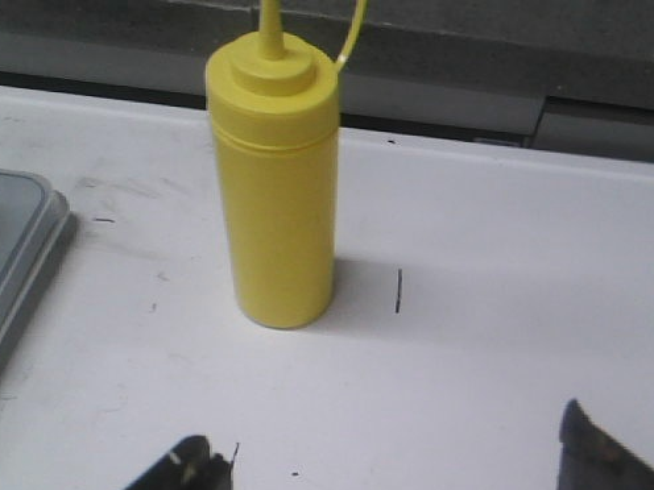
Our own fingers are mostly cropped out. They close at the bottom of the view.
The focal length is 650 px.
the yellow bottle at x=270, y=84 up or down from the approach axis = up
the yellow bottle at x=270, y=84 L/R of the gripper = left
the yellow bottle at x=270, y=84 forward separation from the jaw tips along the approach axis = 19.7 centimetres
